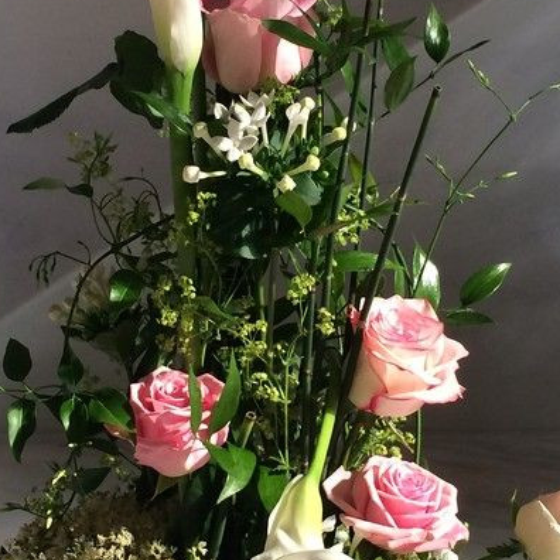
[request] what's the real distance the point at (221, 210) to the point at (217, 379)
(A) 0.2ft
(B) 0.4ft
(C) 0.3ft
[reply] (C) 0.3ft
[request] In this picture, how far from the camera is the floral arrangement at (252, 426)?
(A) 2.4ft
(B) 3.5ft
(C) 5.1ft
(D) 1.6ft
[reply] (C) 5.1ft
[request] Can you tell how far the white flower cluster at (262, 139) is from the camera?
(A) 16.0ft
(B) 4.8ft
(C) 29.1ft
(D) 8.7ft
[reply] (B) 4.8ft
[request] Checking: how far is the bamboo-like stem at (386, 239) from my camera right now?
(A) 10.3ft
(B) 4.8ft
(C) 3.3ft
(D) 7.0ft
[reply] (B) 4.8ft
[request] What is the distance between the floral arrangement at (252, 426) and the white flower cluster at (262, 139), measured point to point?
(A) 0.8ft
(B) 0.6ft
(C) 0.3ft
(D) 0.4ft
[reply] (B) 0.6ft
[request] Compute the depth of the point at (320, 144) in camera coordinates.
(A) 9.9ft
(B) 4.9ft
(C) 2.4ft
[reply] (B) 4.9ft
